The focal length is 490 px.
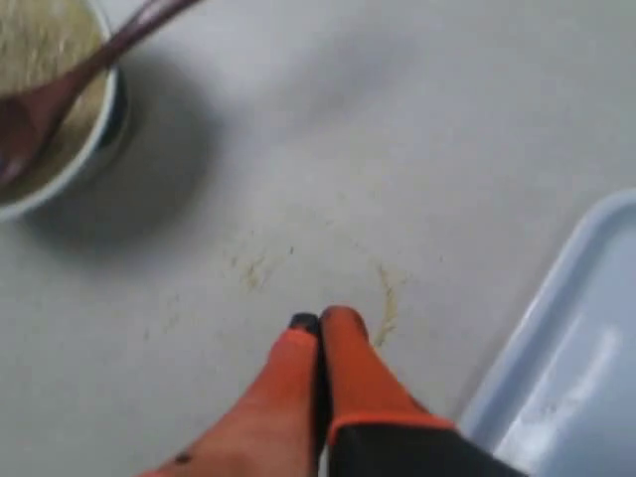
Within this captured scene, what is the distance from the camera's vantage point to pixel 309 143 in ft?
0.737

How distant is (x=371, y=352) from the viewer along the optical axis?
3.78 inches

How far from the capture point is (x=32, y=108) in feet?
0.674

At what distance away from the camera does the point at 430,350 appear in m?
0.210

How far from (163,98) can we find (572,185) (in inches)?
7.44

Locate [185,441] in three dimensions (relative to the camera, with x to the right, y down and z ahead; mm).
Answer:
(-61, 104, 229)

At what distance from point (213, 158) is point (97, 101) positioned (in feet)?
0.176

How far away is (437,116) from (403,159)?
0.024m

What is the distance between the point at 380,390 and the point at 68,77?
0.180 m

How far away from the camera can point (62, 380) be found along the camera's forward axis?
243 millimetres

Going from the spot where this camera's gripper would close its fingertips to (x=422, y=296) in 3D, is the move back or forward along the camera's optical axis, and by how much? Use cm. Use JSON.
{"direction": "forward", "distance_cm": 9.1}

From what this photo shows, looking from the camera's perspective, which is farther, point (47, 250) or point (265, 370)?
point (47, 250)

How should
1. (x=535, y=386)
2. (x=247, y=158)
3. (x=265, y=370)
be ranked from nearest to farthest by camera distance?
(x=265, y=370) < (x=535, y=386) < (x=247, y=158)

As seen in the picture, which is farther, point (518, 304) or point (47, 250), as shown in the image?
point (47, 250)

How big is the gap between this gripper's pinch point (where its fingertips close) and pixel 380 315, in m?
0.098

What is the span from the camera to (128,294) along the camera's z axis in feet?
0.780

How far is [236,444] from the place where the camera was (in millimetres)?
67

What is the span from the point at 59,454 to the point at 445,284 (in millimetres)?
204

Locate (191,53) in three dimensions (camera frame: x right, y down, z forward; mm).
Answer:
(-61, -80, 238)

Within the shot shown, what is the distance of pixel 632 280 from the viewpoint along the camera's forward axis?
0.649 feet

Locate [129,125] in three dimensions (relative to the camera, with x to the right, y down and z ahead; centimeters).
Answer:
(-9.2, -4.5, 24.1)

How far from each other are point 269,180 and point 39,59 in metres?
0.108

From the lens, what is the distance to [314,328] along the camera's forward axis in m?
0.106

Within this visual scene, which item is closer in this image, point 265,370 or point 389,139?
point 265,370

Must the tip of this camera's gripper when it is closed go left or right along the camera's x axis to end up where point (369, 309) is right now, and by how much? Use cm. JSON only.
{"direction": "right", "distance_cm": 2.1}

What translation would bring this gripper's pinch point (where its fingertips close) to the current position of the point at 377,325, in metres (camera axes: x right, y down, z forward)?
(0.025, 0.013, 0.094)

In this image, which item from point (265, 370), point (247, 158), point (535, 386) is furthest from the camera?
point (247, 158)
